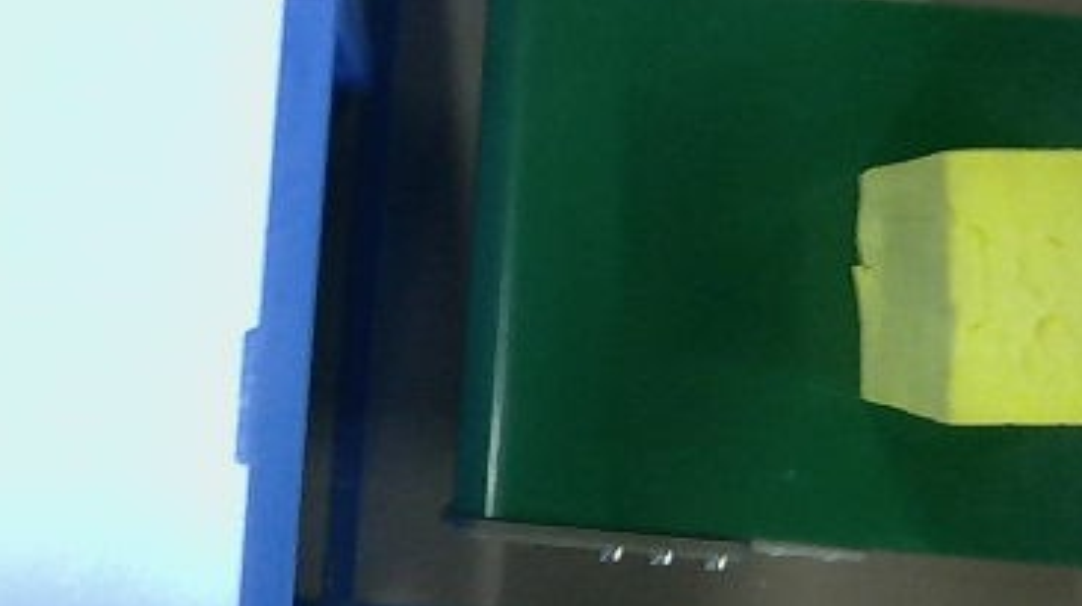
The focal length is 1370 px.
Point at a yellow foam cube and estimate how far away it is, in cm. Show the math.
Position in the image: (1033, 285)
Endpoints: (1028, 149), (1028, 427)
Span in the image = 427 - 149 = 278 px
Physical span ~ 6.3 cm
Distance from the camera = focal length * physical span / span in the image = 1370 * 6.3 / 278 = 31.0 cm
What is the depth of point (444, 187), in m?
0.43
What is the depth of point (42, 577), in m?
0.41
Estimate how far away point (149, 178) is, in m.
0.40
